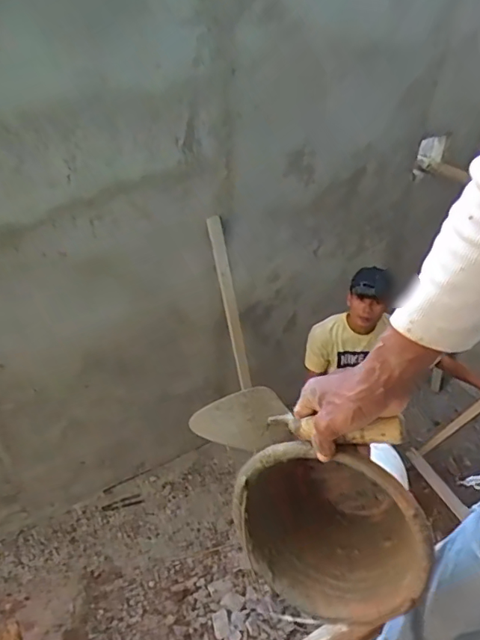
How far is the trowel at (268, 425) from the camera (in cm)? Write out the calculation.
Edges: (211, 402), (385, 441)
Actual span ≈ 22.8 cm
Apparent span = √((385 − 211)² + (441 − 402)²) = 178 px
Focal length ≈ 500 px
Depth = focal length × actual span / apparent span = 500 × 22.8 / 178 = 64.0 cm
